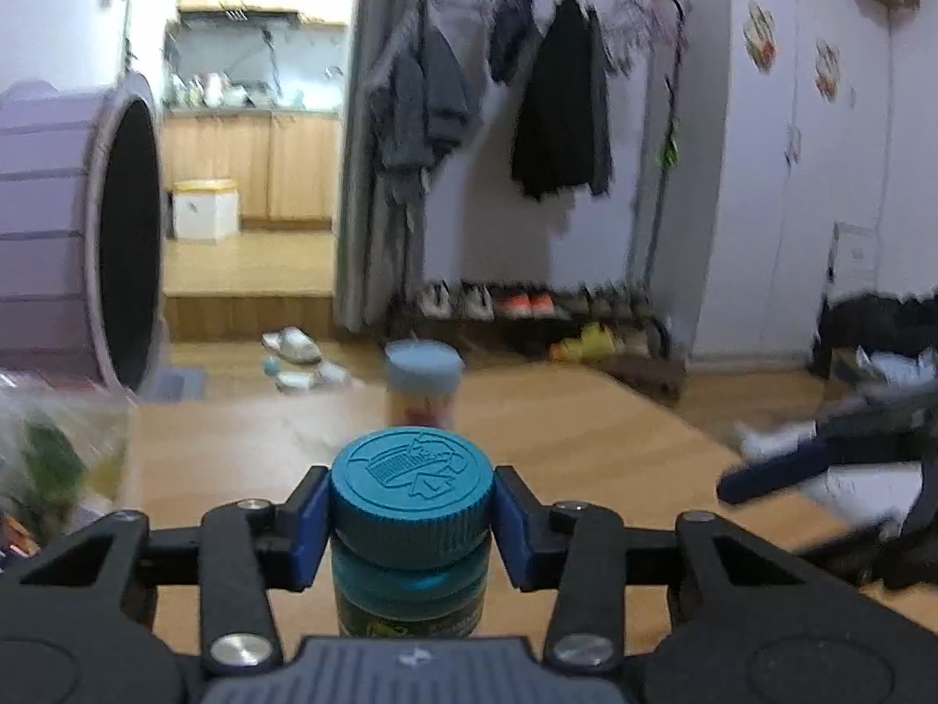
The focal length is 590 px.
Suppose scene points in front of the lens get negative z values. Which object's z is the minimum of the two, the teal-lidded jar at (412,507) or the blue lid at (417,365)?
The blue lid.
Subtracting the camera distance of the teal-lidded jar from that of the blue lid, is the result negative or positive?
Positive.
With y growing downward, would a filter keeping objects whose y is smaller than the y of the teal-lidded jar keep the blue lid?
Yes.
